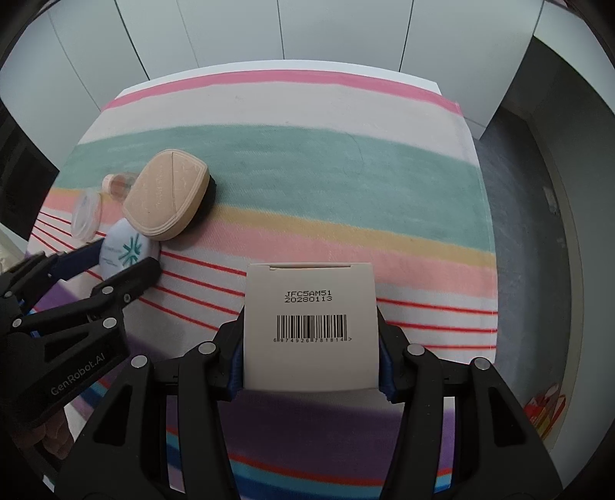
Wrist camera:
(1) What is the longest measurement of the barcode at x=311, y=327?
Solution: 0.026 m
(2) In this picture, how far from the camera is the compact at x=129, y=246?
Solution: 0.131 m
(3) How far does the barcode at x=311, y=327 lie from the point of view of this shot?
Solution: 0.082 m
